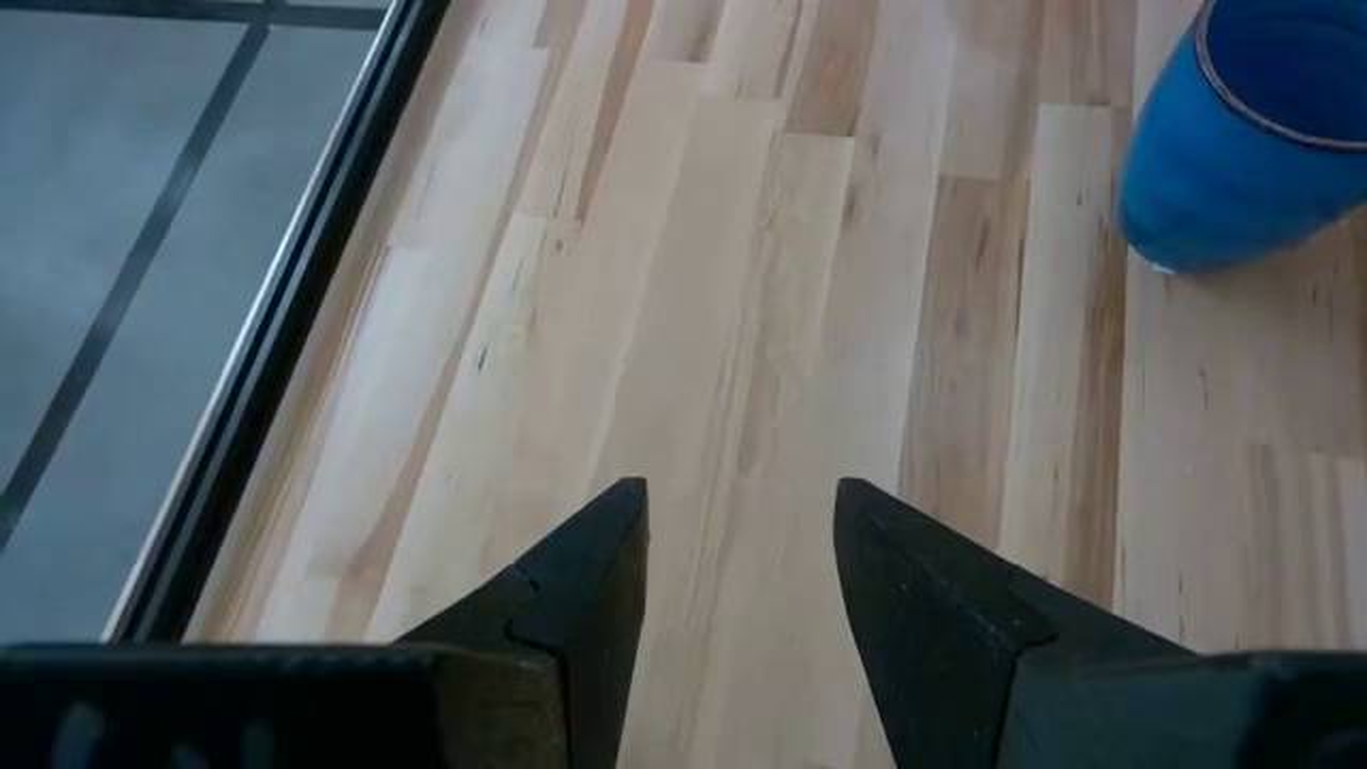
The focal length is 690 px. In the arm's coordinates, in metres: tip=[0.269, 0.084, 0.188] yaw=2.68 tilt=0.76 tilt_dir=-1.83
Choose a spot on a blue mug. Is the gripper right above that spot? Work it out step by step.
Blue mug: at (1246, 167)
Spot straight below the gripper: (807, 614)
Error right in the picture ~ 0.163 m
Error up in the picture ~ 0.136 m
Picture right, in the arm's axes = (cos(yaw), sin(yaw)) = (cos(2.68), sin(2.68)) = (-0.895, 0.445)
Picture up, in the arm's axes = (-sin(yaw), cos(yaw)) = (-0.445, -0.895)
Move = error right * picture right + error up * picture up = 0.163 * (-0.895, 0.445) + 0.136 * (-0.445, -0.895) = (-0.206, -0.049) m
New position = tip + move = (0.269, 0.084) + (-0.206, -0.049) = (0.063, 0.035) m
Distance to move = sqrt((-0.206)**2 + (-0.049)**2) = 0.212 m
Lined up (within 0.02 m)? 0.212 >= 0.02, so no
